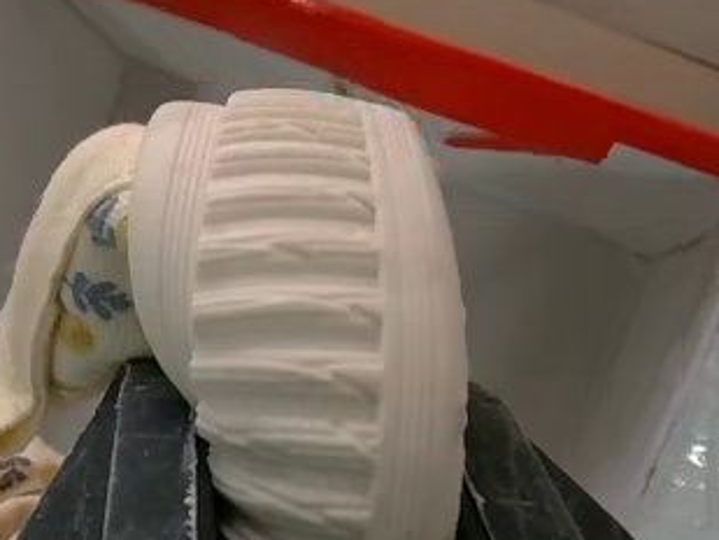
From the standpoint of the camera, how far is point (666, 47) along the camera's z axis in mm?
232

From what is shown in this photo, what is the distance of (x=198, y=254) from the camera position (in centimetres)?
6.8

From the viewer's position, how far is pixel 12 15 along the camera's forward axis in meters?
0.19

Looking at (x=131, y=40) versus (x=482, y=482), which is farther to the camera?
(x=131, y=40)

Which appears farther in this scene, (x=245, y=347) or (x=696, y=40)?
(x=696, y=40)

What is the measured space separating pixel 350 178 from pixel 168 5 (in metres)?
0.13

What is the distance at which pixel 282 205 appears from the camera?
0.225 feet

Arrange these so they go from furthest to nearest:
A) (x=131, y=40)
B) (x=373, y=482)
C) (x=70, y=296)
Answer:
(x=131, y=40) > (x=70, y=296) > (x=373, y=482)

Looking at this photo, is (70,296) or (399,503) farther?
(70,296)

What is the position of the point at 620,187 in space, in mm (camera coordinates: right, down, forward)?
(46, -14, 177)

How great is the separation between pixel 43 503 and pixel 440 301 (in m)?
0.03

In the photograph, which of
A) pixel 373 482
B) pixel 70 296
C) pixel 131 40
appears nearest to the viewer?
pixel 373 482

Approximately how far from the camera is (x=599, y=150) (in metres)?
0.17

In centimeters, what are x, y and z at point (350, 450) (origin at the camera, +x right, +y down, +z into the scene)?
(-0.1, 1.2, 6.2)

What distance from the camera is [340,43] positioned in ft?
0.55

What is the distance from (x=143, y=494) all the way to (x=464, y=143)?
0.14m

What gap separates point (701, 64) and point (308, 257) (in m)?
0.19

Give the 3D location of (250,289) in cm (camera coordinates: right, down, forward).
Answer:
(-0.8, 0.1, 6.6)

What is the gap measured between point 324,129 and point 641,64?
17.5 cm

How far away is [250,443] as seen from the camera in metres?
0.06

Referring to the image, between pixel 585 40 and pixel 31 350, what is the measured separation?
177mm

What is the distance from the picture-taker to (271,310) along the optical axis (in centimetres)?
6.5

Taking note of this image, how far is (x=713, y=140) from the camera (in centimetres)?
14.6
